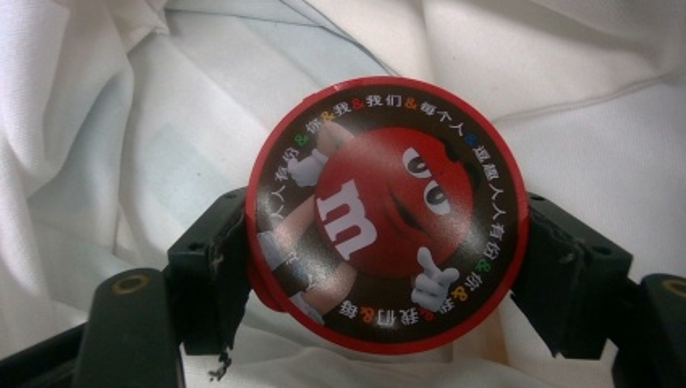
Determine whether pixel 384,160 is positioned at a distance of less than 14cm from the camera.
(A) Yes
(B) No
(A)
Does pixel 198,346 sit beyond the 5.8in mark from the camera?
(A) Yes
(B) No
(B)
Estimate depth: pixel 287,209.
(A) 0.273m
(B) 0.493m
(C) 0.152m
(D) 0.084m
(D)
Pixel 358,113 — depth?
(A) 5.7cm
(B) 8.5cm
(B)
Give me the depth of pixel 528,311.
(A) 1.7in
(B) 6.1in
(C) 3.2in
(C)
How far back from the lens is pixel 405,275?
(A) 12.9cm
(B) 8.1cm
(B)
